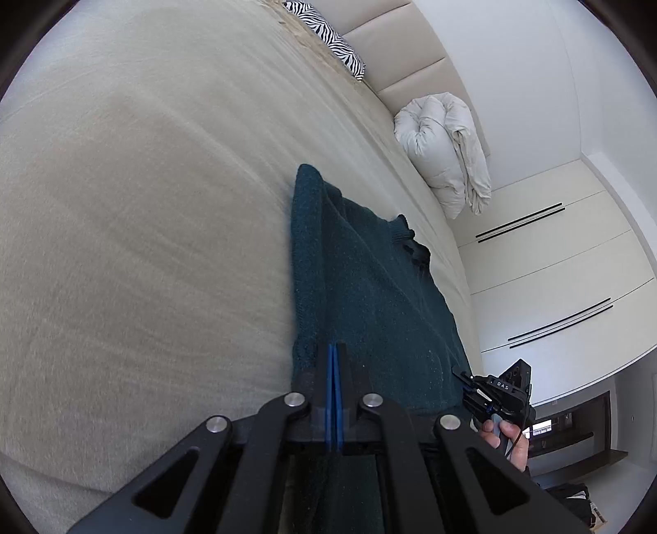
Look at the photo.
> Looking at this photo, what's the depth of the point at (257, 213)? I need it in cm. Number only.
12.6
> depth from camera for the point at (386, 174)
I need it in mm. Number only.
448
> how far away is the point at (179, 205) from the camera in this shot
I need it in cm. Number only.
8.6
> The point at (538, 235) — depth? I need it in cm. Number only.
155.7
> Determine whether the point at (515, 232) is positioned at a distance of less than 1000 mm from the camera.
no
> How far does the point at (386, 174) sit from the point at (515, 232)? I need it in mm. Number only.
1993
